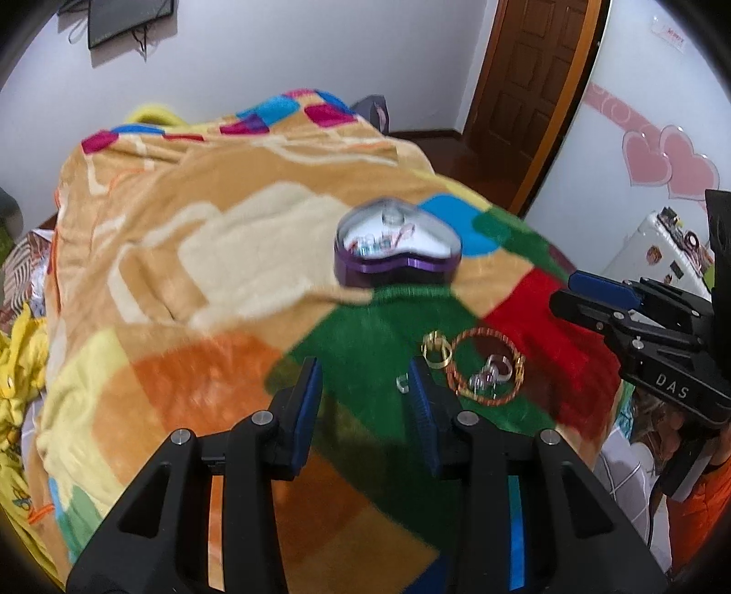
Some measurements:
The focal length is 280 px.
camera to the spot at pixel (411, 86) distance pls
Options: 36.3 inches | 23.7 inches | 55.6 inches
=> 55.6 inches
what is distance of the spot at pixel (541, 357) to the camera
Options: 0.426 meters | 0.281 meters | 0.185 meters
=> 0.185 meters
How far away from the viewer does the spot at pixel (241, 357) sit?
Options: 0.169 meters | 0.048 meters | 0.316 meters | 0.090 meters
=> 0.169 meters
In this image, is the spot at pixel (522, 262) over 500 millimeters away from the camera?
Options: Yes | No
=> No
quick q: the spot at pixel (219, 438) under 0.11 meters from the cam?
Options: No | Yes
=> Yes
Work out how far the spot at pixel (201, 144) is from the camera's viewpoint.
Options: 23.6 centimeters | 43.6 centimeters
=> 43.6 centimeters
